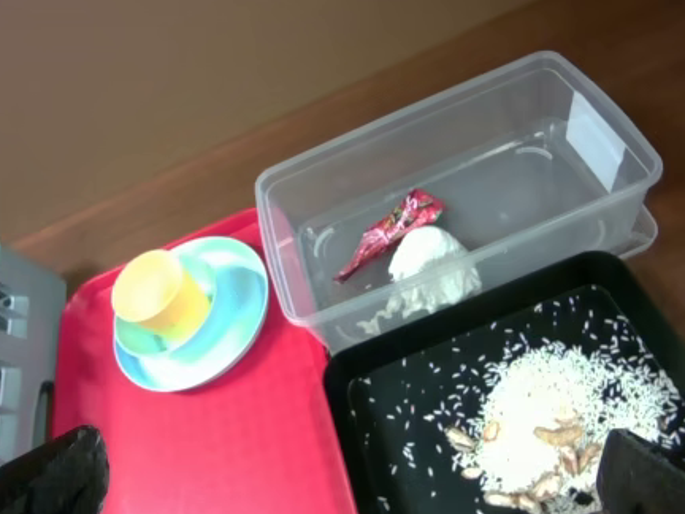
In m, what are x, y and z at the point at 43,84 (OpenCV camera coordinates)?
(-0.350, -0.201, 0.607)

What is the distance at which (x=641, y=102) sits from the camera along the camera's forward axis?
54.2 cm

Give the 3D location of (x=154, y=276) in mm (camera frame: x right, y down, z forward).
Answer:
(-177, 19, 488)

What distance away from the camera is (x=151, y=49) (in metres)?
0.610

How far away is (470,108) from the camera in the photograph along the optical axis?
502mm

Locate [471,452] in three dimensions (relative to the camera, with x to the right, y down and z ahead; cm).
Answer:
(10.2, 15.5, 40.2)

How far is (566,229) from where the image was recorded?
1.297 ft

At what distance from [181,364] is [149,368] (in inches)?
1.70

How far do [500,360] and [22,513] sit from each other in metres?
0.410

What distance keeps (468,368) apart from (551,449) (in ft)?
0.295

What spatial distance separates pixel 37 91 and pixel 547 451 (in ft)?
2.158

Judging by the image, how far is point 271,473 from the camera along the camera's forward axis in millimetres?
444

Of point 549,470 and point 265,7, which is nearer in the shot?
point 549,470

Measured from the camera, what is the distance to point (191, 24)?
0.600 metres

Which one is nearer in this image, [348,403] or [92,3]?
[348,403]

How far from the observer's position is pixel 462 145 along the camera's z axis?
53.7cm

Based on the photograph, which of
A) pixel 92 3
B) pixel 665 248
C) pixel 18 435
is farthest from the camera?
pixel 92 3

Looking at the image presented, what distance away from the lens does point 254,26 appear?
620 millimetres

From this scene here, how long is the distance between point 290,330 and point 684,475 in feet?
1.510

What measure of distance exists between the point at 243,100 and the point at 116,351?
35.5 centimetres

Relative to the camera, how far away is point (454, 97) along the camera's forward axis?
1.604 feet

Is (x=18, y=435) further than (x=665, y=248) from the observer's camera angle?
Yes

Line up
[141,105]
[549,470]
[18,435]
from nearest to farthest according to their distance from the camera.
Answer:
1. [549,470]
2. [18,435]
3. [141,105]
